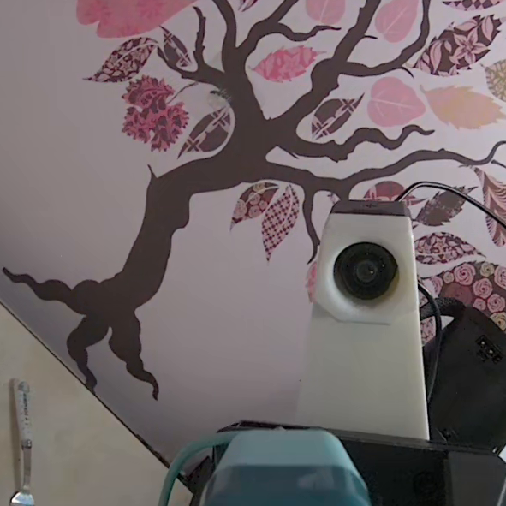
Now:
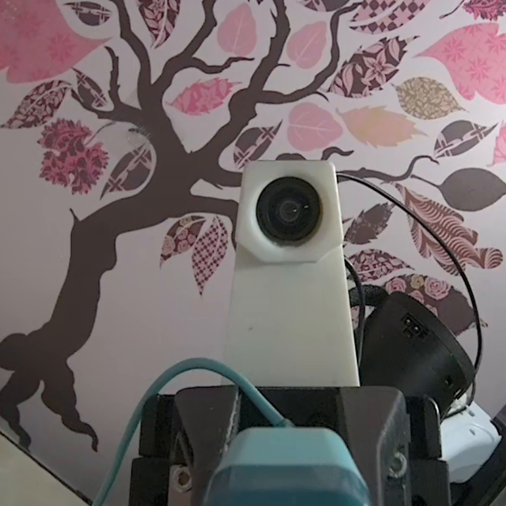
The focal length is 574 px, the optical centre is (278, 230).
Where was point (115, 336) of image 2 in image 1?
[181, 294]
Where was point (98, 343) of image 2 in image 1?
[164, 298]
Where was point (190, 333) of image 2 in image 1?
[254, 301]
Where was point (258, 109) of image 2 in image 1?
[341, 80]
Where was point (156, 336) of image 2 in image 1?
[221, 297]
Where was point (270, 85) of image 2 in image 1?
[354, 56]
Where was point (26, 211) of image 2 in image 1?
[106, 162]
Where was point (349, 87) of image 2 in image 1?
[436, 65]
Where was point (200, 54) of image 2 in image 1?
[287, 20]
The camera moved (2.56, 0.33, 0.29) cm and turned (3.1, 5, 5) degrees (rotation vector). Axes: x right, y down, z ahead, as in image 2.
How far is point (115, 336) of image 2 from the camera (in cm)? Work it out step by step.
In image 1: (181, 294)
Lens distortion: small, but non-square pixels can throw off triangulation
Estimated depth: about 71.6 cm
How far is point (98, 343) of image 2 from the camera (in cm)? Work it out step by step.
In image 1: (164, 298)
Lens distortion: small, but non-square pixels can throw off triangulation
Estimated depth: about 71.6 cm
